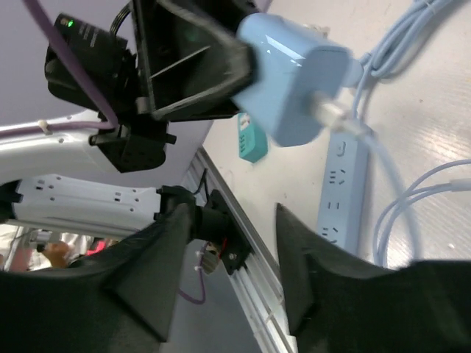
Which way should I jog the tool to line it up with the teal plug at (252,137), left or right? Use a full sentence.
From the hand's current position, the teal plug at (252,137) is to the right.
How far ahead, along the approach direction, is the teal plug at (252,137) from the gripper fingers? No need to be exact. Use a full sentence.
The along-axis distance from the fingertips to the teal plug at (252,137) works out to 31 cm.
